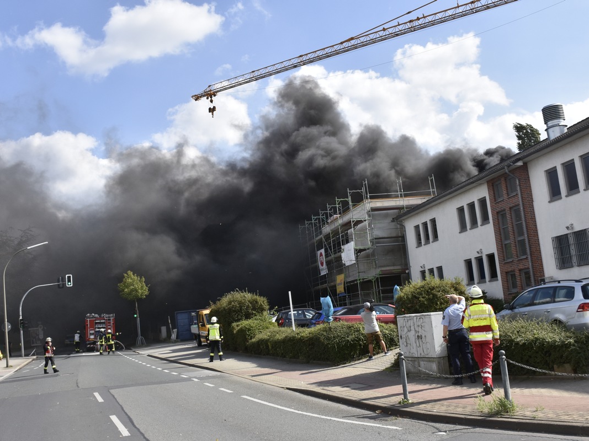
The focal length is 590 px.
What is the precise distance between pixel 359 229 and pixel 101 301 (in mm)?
26316

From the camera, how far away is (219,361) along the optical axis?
20.3m

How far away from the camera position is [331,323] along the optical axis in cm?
1526

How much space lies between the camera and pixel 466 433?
6.66 meters

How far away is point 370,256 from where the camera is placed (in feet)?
124

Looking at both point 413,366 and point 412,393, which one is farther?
point 413,366

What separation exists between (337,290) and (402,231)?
19.2 ft

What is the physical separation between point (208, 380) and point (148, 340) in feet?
135

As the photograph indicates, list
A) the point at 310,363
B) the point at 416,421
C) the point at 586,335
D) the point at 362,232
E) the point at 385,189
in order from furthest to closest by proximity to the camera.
the point at 385,189 → the point at 362,232 → the point at 310,363 → the point at 586,335 → the point at 416,421

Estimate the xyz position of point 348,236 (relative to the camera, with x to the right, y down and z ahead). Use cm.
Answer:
(375, 110, 4143)

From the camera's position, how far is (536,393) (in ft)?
27.1

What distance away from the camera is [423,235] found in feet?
108

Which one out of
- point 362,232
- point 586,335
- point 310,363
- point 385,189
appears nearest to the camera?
point 586,335

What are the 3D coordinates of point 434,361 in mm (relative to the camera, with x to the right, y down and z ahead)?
(2490, 2526, 10566)

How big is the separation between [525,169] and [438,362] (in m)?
15.0

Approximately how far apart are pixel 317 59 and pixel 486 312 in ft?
152

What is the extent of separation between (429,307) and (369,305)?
7.07 feet

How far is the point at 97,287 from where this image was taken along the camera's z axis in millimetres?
52609

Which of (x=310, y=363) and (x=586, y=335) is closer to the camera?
(x=586, y=335)

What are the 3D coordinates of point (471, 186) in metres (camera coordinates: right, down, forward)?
(8.10, -1.55, 27.11)

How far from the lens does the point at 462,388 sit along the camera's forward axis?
9.35 metres

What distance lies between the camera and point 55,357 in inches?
1389

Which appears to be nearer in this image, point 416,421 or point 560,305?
point 416,421
